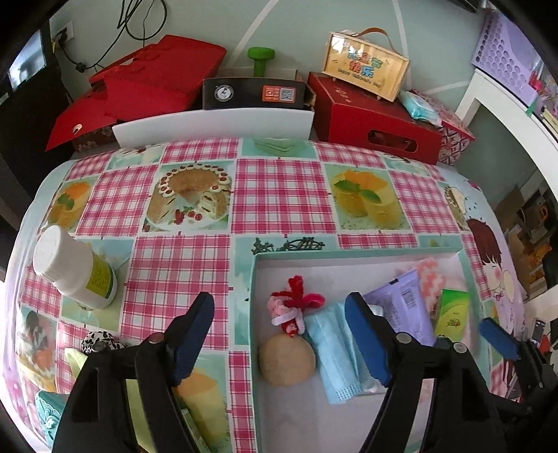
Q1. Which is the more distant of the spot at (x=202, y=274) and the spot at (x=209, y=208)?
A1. the spot at (x=209, y=208)

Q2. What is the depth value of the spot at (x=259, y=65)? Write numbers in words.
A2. forty-four centimetres

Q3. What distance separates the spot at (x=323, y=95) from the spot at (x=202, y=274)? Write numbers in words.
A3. forty-four centimetres

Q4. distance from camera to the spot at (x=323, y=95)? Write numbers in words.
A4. forty centimetres

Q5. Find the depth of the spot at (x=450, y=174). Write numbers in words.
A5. thirty-six centimetres

